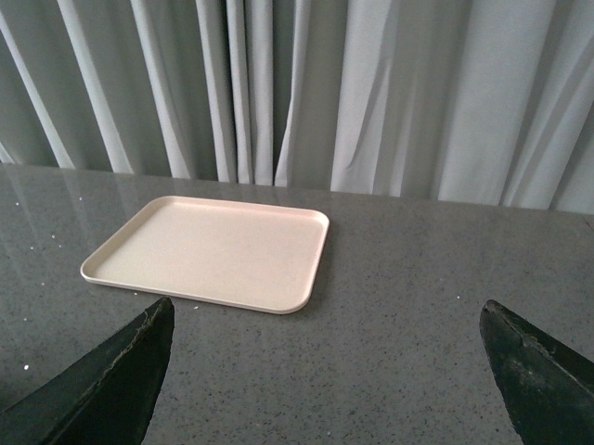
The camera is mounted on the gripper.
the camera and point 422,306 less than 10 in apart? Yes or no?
No.
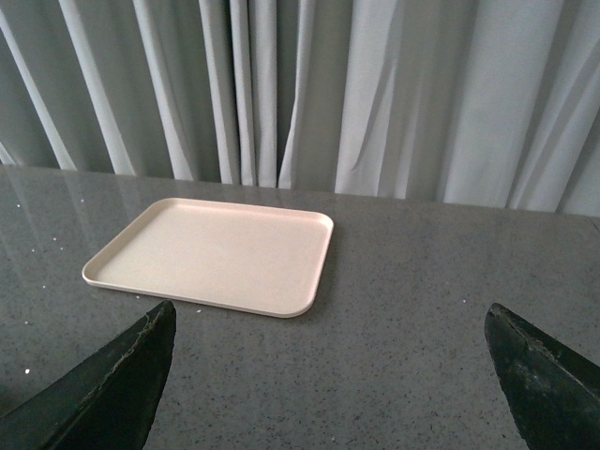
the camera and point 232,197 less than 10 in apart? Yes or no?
No.
